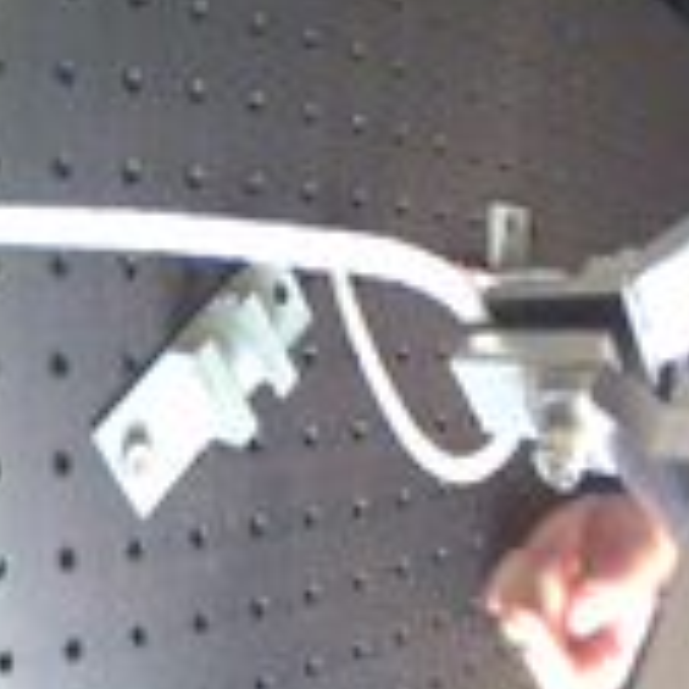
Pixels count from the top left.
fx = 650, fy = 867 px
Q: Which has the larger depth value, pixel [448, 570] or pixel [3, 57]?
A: Pixel [448, 570]
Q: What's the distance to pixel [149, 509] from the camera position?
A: 0.214 metres
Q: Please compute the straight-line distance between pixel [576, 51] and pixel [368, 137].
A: 0.180 metres
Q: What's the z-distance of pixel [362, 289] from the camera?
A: 0.273 metres
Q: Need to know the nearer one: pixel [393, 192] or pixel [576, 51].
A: Pixel [393, 192]
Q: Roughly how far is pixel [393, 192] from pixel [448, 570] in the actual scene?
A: 0.137 metres
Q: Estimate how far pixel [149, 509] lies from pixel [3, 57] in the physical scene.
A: 0.124 metres
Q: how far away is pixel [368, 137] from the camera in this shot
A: 0.275 metres
